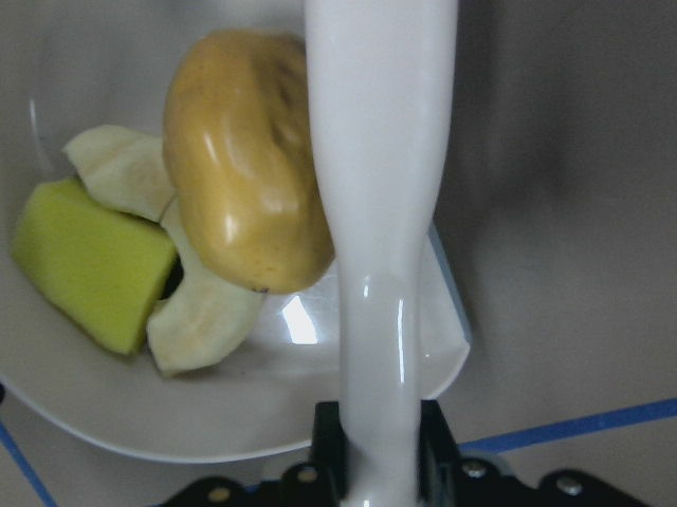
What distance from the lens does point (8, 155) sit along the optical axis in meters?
0.21

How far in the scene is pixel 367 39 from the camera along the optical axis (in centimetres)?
12.1

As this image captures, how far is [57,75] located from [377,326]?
0.610 ft

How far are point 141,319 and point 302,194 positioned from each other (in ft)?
0.33

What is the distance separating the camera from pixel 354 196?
0.422ft

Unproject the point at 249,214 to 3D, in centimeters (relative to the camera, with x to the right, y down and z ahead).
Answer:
(-2.8, -1.0, 14.3)

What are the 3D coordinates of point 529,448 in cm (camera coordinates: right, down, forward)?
(9.2, 9.9, 24.2)

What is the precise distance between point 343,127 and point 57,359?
0.493 feet

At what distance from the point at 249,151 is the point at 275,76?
0.084 ft

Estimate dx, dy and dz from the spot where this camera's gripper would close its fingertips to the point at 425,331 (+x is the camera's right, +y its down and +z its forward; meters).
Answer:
(0.027, -0.023, 0.067)

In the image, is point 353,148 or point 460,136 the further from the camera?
point 460,136

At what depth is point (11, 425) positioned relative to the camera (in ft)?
0.98

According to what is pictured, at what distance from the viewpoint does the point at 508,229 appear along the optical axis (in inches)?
8.18

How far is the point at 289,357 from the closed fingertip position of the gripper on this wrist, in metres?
0.09

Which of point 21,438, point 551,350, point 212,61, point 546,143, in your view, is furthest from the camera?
point 21,438

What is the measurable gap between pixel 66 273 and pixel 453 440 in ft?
0.53

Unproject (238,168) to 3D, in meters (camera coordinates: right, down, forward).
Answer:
(-0.030, -0.023, 0.139)

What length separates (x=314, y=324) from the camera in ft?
0.76

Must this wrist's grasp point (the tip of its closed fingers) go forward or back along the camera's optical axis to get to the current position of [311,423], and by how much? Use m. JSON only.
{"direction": "forward", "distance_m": 0.050}

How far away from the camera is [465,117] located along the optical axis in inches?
7.67

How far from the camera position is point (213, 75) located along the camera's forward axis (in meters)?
0.14

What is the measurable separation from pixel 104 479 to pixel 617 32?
1.170 feet

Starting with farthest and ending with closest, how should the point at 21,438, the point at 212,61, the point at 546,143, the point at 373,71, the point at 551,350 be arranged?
the point at 21,438 > the point at 551,350 > the point at 546,143 > the point at 212,61 > the point at 373,71

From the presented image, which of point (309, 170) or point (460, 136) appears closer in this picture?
point (309, 170)

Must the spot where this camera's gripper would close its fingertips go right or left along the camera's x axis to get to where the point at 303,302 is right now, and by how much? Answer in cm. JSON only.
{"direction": "left", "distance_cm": 3.0}

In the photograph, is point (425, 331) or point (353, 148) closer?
point (353, 148)

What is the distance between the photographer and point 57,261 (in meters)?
0.20
